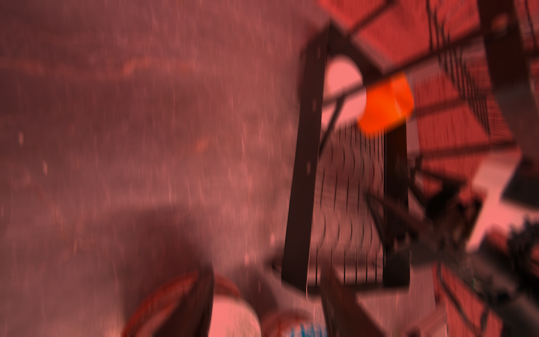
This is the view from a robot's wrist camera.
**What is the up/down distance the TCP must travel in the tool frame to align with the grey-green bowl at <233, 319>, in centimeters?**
Down: 9.0 cm

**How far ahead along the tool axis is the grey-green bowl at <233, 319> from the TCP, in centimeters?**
About 2.8 cm

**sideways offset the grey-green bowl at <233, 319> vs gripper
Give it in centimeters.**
Left: 2.8 cm

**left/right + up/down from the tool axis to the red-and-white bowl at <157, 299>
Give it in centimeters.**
Left: 9.1 cm, down: 7.6 cm

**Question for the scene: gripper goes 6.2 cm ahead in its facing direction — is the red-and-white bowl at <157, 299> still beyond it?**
Nope

